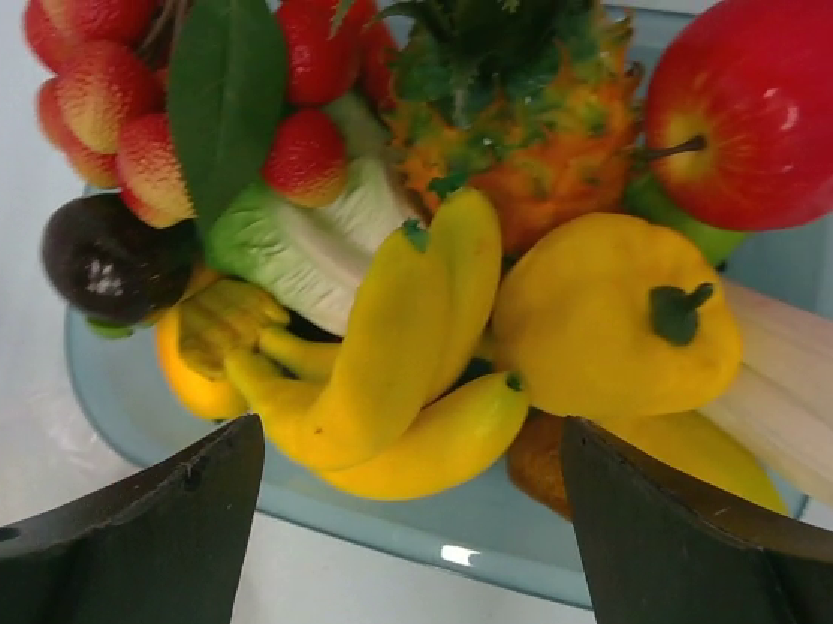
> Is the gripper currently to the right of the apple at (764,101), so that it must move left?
No.
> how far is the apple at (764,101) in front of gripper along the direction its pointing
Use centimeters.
9.0 centimeters.
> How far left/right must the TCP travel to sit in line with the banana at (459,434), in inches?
Right by 0.7 inches.
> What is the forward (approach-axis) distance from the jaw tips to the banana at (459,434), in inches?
1.2 inches.
